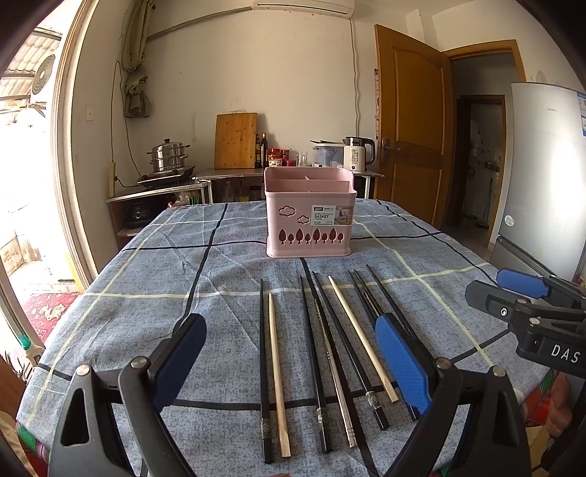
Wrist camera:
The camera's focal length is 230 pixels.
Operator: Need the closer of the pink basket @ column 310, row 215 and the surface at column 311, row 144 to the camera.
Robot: The pink basket @ column 310, row 215
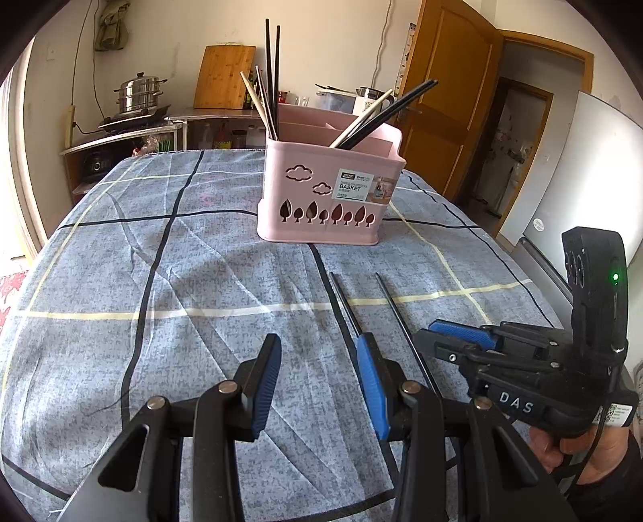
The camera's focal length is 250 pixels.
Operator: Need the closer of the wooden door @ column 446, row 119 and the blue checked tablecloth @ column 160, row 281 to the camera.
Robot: The blue checked tablecloth
